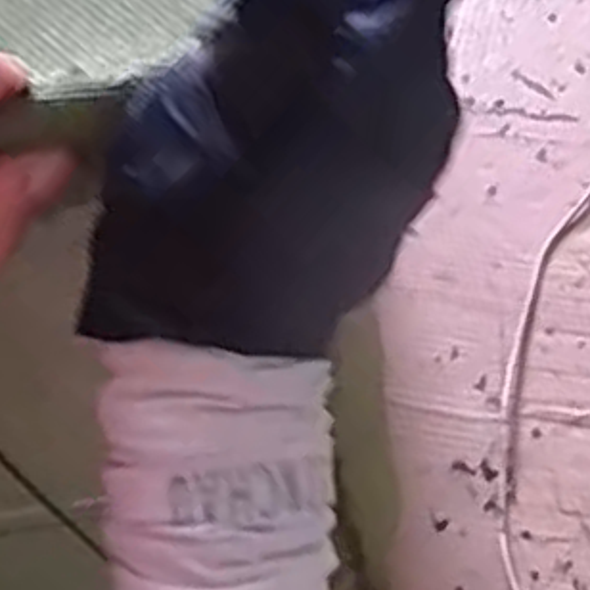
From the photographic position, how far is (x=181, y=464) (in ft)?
0.930

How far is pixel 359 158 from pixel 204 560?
0.328 feet

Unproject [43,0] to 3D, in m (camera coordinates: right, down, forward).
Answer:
(-0.061, -0.071, 0.291)

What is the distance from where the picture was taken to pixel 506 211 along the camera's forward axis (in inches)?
34.47

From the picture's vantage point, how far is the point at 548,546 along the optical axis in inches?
30.26

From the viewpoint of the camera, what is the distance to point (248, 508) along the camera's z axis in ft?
0.935

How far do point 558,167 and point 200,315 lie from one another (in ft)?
2.169

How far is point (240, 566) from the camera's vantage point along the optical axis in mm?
285

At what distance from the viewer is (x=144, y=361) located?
11.22 inches

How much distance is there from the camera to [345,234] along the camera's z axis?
284 mm

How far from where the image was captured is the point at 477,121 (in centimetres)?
91.4

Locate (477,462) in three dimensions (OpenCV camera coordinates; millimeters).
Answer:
(124, 113, 798)

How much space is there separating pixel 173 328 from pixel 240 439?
0.032 metres

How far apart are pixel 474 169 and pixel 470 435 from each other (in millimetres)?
212

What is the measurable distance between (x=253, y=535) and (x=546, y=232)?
2.028 ft

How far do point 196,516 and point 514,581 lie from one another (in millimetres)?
523

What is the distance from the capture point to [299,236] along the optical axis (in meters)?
0.272

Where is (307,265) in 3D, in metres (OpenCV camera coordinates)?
(0.003, -0.007, 0.280)
